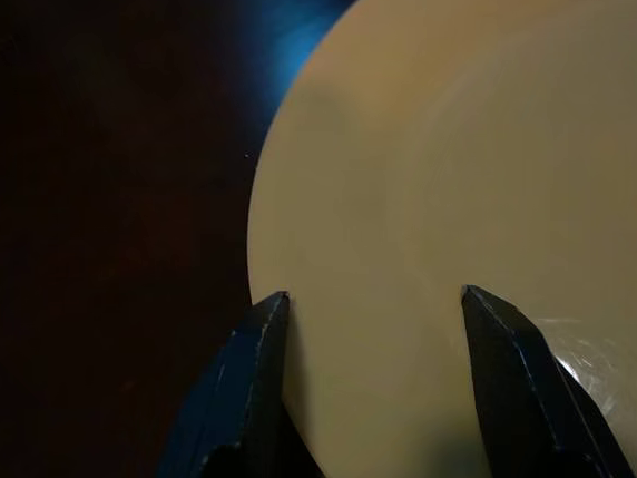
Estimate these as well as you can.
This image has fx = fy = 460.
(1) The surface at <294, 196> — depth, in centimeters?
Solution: 12.3 centimeters
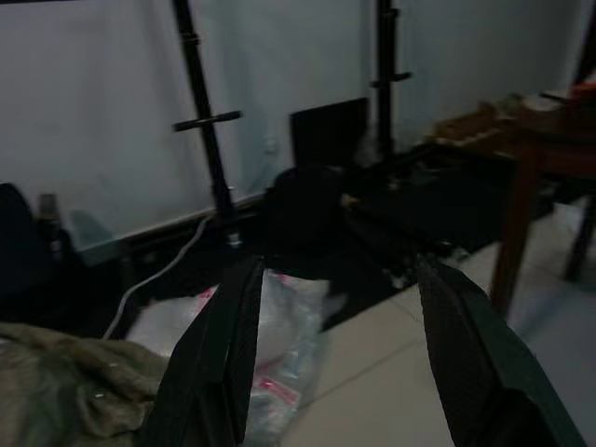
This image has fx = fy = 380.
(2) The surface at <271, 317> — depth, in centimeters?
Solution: 96.2 centimeters
